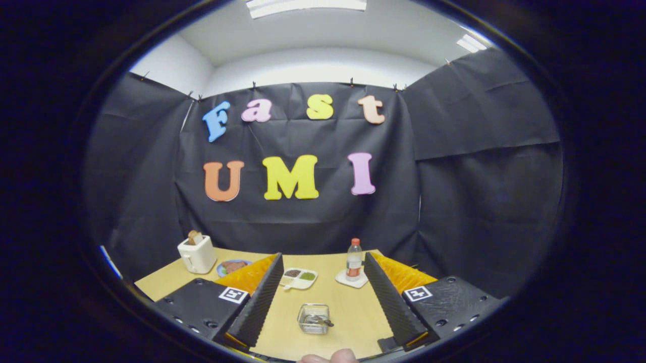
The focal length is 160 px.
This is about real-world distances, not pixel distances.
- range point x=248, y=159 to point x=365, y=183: 82.0 cm
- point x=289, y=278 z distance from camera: 57.0 cm
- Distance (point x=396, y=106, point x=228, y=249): 183.2 cm
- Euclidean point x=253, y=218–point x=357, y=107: 121.0 cm
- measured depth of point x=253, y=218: 97.1 cm
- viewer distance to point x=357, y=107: 113.2 cm
